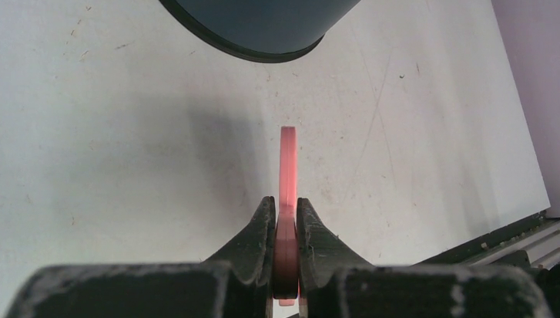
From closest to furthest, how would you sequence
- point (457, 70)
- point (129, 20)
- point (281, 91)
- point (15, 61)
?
point (15, 61) → point (129, 20) → point (281, 91) → point (457, 70)

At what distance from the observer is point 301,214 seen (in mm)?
120

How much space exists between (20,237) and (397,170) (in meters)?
0.385

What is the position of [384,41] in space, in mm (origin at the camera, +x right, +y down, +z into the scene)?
(150, -168, 470)

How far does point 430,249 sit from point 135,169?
14.49 inches

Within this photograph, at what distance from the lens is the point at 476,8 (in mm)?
641

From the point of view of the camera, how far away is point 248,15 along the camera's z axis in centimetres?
28.6

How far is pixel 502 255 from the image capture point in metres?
0.501

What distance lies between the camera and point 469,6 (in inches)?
24.69

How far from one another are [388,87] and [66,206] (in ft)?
1.284

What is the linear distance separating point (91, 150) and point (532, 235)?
68.0 cm

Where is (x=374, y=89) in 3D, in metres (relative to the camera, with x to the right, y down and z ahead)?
(0.126, -0.092, 0.436)

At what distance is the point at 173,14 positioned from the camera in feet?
1.031

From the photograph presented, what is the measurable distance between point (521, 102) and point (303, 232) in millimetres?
776

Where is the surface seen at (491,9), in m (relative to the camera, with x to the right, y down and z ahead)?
(0.445, -0.313, 0.677)

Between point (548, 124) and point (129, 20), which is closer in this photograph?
point (129, 20)

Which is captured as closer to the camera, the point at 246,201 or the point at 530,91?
the point at 246,201

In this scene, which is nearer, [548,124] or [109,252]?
[109,252]

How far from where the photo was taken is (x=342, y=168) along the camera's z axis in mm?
379

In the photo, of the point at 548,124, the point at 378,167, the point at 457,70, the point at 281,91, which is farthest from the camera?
the point at 548,124

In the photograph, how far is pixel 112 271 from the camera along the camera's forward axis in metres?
0.036

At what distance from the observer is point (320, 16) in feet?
0.987

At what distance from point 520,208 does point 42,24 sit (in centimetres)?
70.4
